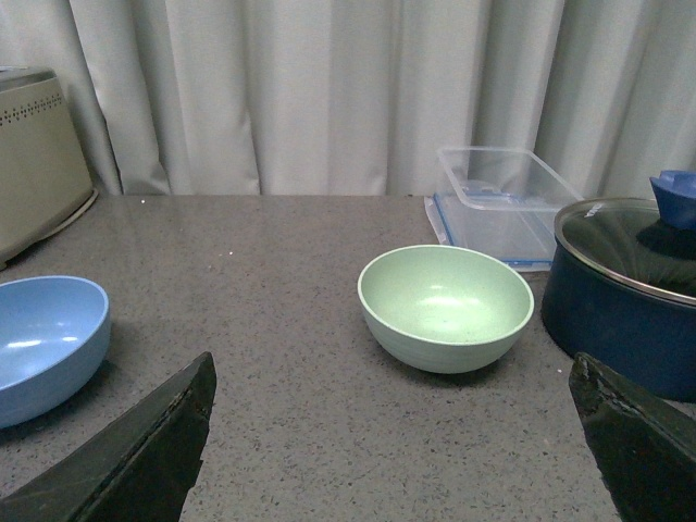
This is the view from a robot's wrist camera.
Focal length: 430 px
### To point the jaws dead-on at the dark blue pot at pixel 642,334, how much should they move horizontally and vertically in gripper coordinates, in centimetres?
20.0 right, 12.4 down

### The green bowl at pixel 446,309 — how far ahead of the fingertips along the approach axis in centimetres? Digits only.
25.0

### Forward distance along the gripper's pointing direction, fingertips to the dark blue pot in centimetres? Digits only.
16.4

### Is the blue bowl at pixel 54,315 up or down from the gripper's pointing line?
down

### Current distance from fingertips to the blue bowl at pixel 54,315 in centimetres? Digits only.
37.0

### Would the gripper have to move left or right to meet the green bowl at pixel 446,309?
right

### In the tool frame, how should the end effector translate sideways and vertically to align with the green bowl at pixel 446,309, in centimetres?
8.1 right, 16.4 down

